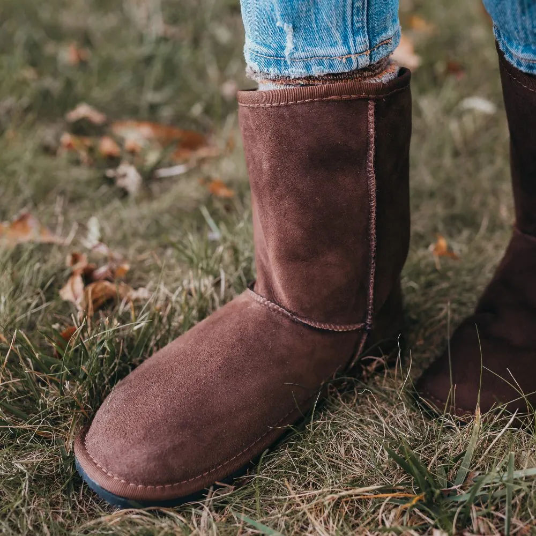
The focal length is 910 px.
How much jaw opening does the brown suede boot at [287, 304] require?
Roughly 111 mm

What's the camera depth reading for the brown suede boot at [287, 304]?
Roughly 694 mm

